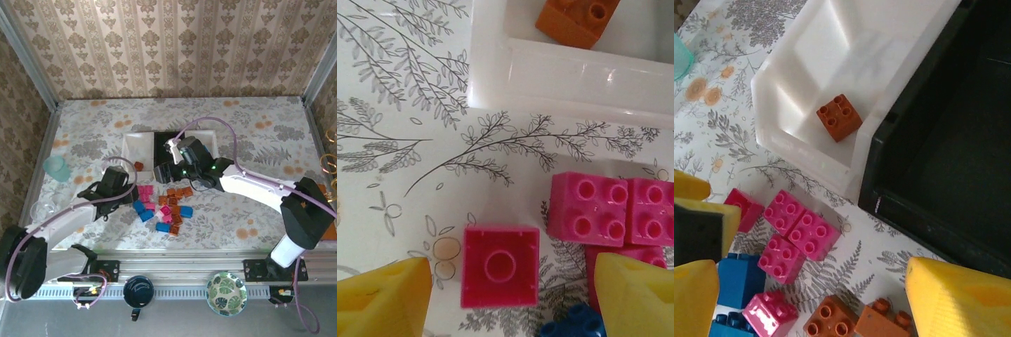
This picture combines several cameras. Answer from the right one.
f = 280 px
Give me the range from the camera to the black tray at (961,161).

215 mm

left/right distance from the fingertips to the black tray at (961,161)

right by 121 mm

